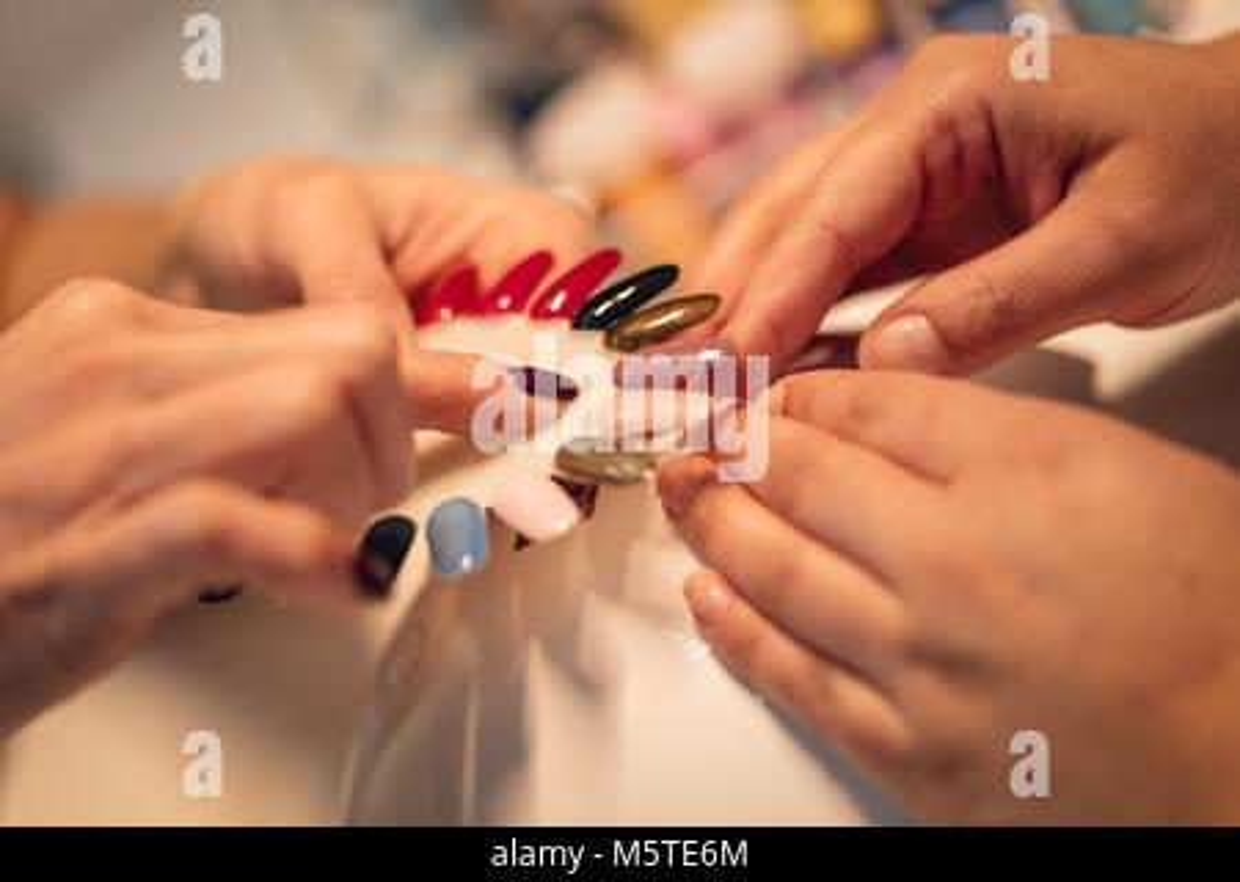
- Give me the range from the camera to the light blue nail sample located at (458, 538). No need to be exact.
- 22cm
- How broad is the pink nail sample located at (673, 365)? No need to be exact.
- 1cm
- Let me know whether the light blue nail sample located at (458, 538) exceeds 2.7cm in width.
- No
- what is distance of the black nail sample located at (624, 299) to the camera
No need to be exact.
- 26cm
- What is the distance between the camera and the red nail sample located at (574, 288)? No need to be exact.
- 27cm
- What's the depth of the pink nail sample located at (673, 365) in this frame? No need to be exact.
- 25cm
